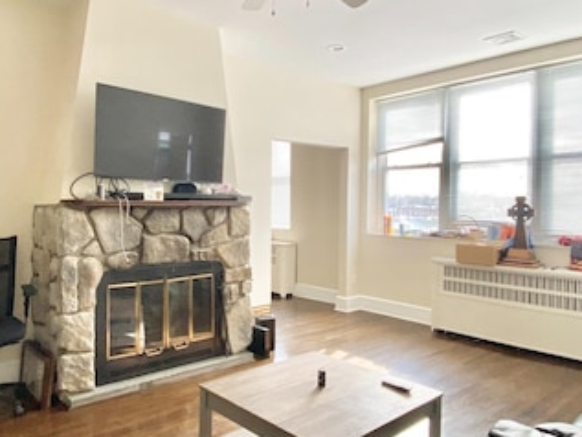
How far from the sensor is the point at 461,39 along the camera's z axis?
4.21 m

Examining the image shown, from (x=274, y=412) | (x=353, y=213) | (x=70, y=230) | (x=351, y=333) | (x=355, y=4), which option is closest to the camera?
(x=274, y=412)

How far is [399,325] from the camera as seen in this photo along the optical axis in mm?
5176

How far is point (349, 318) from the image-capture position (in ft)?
17.9

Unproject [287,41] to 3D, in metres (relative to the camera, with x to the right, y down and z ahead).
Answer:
(-0.04, -1.57, 4.27)

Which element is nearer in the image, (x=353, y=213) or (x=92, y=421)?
(x=92, y=421)

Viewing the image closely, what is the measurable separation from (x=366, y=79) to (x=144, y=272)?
3502 millimetres

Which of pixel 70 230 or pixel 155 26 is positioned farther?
pixel 155 26

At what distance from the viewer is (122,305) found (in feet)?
11.3

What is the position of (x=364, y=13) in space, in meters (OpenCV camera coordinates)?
(0.55, -1.53, 3.63)

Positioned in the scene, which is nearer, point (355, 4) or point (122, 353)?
point (355, 4)

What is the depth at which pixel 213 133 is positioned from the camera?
3.87 meters

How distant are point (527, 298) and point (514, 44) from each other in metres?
2.26

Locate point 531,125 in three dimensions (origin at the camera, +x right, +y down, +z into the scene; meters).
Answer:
(2.25, -0.87, 4.56)

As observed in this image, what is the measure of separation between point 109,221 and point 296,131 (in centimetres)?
258

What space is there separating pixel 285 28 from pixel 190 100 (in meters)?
0.98

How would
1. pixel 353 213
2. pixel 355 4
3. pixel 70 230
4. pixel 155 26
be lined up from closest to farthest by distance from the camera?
pixel 355 4 → pixel 70 230 → pixel 155 26 → pixel 353 213

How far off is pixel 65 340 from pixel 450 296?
3.45m

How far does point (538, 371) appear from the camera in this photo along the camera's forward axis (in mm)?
3802

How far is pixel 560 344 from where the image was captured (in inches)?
160

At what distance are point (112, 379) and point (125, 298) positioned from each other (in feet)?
1.82

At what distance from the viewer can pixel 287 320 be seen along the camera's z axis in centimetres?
529

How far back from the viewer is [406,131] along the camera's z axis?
5637mm
